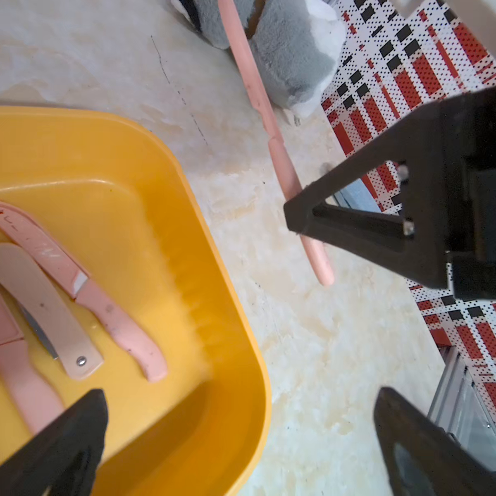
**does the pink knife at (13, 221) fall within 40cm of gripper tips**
yes

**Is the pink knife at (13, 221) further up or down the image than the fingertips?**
up

